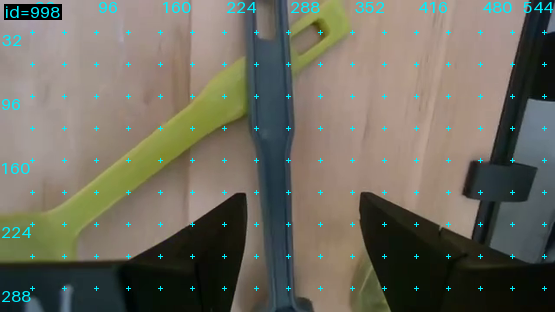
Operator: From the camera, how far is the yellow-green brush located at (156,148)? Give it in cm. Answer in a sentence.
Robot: I'd estimate 12 cm.
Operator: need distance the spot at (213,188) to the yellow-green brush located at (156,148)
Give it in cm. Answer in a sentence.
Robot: My estimate is 3 cm.
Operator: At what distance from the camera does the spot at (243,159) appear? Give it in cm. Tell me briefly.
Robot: Around 14 cm.
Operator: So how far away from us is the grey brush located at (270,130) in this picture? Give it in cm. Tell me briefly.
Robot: 13 cm or so.
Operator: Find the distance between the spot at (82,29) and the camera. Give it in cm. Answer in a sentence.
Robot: It's roughly 11 cm from the lens.
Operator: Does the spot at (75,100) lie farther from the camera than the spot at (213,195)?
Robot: no
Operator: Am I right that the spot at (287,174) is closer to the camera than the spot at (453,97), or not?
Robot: yes
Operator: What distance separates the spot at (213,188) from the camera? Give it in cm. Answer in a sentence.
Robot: Its depth is about 14 cm.
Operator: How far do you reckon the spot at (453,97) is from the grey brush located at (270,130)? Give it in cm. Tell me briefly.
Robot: Approximately 12 cm.
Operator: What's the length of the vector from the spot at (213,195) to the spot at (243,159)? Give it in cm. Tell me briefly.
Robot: Around 2 cm.
